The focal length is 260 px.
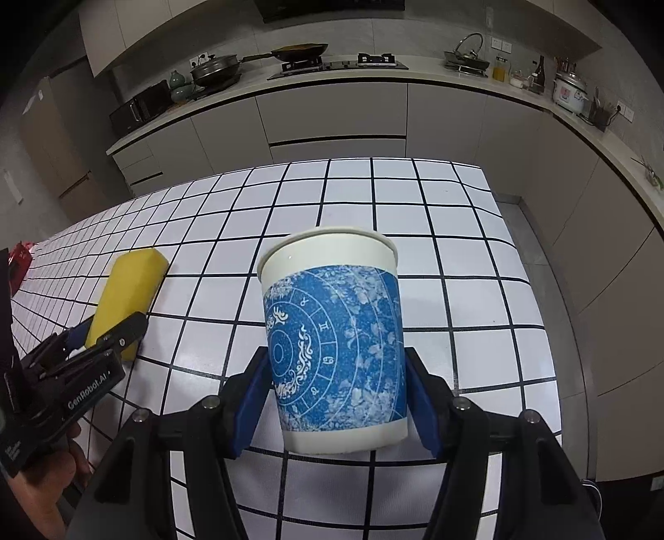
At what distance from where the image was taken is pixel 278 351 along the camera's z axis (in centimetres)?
9.3

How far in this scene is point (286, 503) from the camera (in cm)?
9.9

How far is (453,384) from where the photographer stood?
0.129 m

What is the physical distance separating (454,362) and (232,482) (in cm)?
14.8

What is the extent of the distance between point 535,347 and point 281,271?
169 millimetres

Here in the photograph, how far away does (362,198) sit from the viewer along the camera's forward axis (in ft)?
0.731

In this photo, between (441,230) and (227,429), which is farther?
(441,230)

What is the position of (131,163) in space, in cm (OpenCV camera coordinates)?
(-149.0, -90.9, 126.5)

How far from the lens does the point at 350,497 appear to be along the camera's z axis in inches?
3.87

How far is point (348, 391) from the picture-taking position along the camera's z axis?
81mm

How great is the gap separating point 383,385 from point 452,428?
29 mm

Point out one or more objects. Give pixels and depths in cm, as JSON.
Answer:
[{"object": "white paper cup", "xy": [332, 345], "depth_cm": 8.5}]

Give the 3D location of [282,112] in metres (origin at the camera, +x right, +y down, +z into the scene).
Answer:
(-0.270, -0.907, 1.091)

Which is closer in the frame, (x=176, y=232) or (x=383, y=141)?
(x=176, y=232)

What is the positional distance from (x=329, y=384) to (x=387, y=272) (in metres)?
0.050

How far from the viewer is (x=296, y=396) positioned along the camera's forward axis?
3.32 inches

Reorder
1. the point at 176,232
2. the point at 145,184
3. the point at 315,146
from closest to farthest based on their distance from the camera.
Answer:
the point at 176,232 → the point at 315,146 → the point at 145,184

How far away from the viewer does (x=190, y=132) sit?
114.8 cm
